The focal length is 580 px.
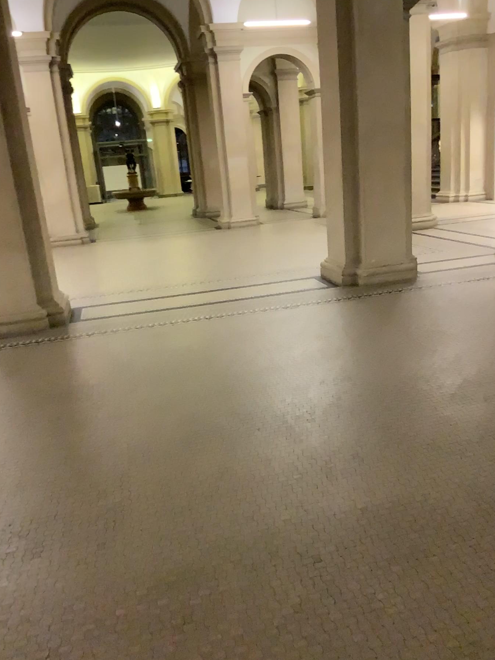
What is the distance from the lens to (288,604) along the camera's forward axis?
7.09 feet

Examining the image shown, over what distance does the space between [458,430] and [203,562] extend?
1701 mm

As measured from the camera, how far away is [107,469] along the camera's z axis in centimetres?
327

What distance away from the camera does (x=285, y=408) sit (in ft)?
12.7

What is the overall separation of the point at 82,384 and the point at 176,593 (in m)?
2.66

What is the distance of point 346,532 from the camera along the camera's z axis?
254cm

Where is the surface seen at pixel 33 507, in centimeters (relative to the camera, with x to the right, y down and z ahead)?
(-107, 89, 296)

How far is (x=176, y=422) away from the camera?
3810 mm

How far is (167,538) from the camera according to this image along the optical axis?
2.61 metres

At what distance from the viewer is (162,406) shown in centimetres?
410

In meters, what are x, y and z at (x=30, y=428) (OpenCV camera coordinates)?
(-1.43, 0.65, 3.88)

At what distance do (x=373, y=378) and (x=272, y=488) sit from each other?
5.10 feet

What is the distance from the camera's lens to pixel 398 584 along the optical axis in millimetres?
2208

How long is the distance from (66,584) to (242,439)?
1.37m

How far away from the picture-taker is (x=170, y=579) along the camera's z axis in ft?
7.69

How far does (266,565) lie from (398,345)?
9.31ft

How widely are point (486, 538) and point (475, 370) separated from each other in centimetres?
195

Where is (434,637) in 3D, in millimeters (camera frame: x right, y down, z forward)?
(621, 1021, 1962)
